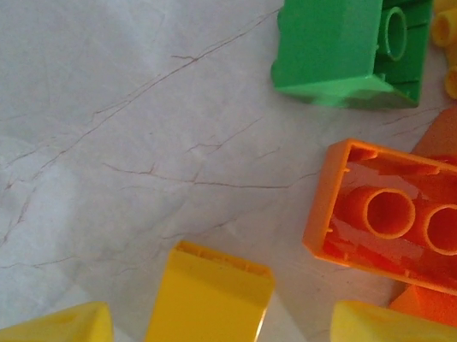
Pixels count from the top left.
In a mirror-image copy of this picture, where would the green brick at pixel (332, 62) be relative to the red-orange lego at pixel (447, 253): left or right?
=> Right.
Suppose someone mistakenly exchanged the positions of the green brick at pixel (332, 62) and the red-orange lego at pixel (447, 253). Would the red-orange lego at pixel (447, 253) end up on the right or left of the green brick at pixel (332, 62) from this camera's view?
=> Left.
